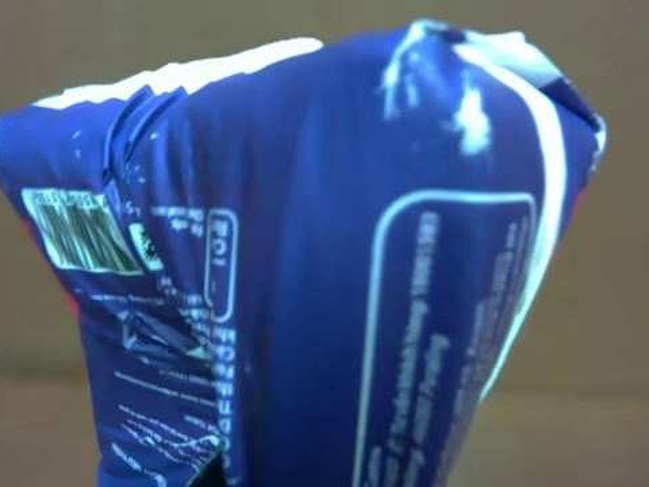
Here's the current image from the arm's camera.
(1) What is the distance between the spot at (x=7, y=351) and the spot at (x=596, y=401), measured point to point? In cm, please. Reply in plain English.
Solution: Measured in 3D, the distance from the spot at (x=7, y=351) to the spot at (x=596, y=401) is 78.1cm.
(2) which of the spot at (x=379, y=19) and the spot at (x=532, y=407) does the camera see from farther away
Reply in plain English.
Solution: Between the spot at (x=379, y=19) and the spot at (x=532, y=407), the one lying at greater depth is the spot at (x=532, y=407).
(3) Is the spot at (x=7, y=351) less than 30cm from the camera? (Y/N)
Solution: N
(4) What's the depth to the spot at (x=8, y=453)? In cm, please. Reply in plain English.
Solution: The depth of the spot at (x=8, y=453) is 49.2cm.
